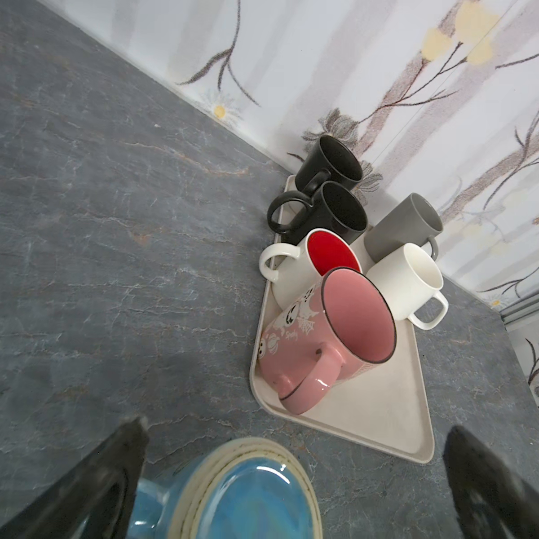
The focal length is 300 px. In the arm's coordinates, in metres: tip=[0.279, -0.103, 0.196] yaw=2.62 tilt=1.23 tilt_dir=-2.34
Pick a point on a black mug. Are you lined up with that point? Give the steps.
Black mug: pixel (315, 173)
Spot straight below the gripper: (197, 471)
Offset right in the picture ≈ 0.115 m
Offset up in the picture ≈ 0.349 m
Picture right, in the arm's axes = (cos(yaw), sin(yaw)) = (cos(2.62), sin(2.62)) = (-0.867, 0.498)
Picture up, in the arm's axes = (-sin(yaw), cos(yaw)) = (-0.498, -0.867)
Move = offset right · picture right + offset up · picture up = 0.115 · (-0.867, 0.498) + 0.349 · (-0.498, -0.867) = (-0.274, -0.245) m
Goal = tip + move = (0.279, -0.103) + (-0.274, -0.245) = (0.005, -0.348) m
Length of the move = √((-0.274)² + (-0.245)²) = 0.368 m
Lined up (within 0.02 m)? 0.368 ≥ 0.02, so no
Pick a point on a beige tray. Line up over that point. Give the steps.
Beige tray: pixel (372, 410)
Spot straight below the gripper: (197, 471)
Offset right in the picture ≈ 0.245 m
Offset up in the picture ≈ 0.084 m
Picture right, in the arm's axes = (cos(yaw), sin(yaw)) = (cos(2.62), sin(2.62)) = (-0.867, 0.498)
Picture up, in the arm's axes = (-sin(yaw), cos(yaw)) = (-0.498, -0.867)
Move = offset right · picture right + offset up · picture up = 0.245 · (-0.867, 0.498) + 0.084 · (-0.498, -0.867) = (-0.254, 0.049) m
Goal = tip + move = (0.279, -0.103) + (-0.254, 0.049) = (0.025, -0.054) m
Length of the move = √((-0.254)² + 0.049²) = 0.259 m
Lined up before the move (within 0.02 m)? 0.259 ≥ 0.02, so no
